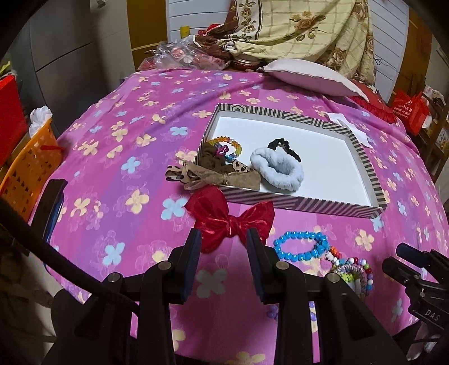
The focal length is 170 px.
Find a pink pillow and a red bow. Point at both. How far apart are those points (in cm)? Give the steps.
Pink pillow: at (311, 75), depth ≈ 42.9 cm
Red bow: at (230, 217), depth ≈ 20.6 cm
Gap in the image plane ≈ 49.8 cm
Depth gap = 42.9 - 20.6 = 22.3 cm
Distance = √(gap in the image plane² + depth gap²) = √(49.8² + 22.3²) = 54.6 cm
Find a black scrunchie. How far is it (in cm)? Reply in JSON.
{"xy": [283, 146], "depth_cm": 31.0}
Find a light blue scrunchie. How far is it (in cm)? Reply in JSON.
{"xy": [276, 170], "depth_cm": 24.6}
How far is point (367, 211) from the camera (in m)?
0.207
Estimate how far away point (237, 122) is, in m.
0.366
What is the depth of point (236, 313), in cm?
15.7
